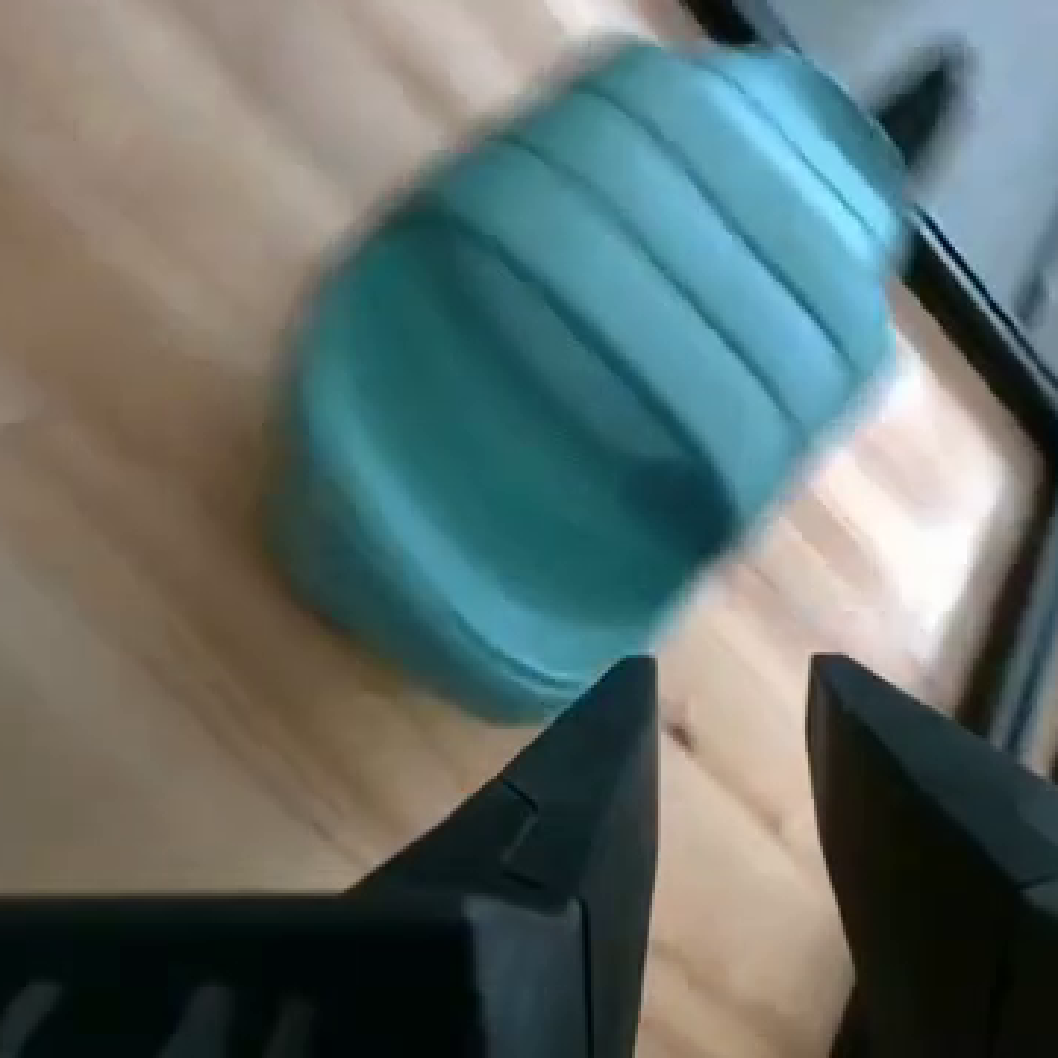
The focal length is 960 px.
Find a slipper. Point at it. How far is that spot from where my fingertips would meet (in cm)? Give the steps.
Where the fingertips would meet: at (750, 695), depth ≈ 10.9 cm
Slipper: at (577, 371), depth ≈ 18.3 cm
Forward = object depth - fingertip depth = 18.3 - 10.9 = 7.4 cm
Right of the fingertips ≈ -2.6 cm
Down from the fingertips ≈ -4.9 cm
Total distance = sqrt(forward^2 + right^2 + down^2) = sqrt(7.4^2 + (-2.6)^2 + (-4.9)^2) = 9.2 cm
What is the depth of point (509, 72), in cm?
30.6
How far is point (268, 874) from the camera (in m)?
0.202
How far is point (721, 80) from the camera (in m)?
0.222
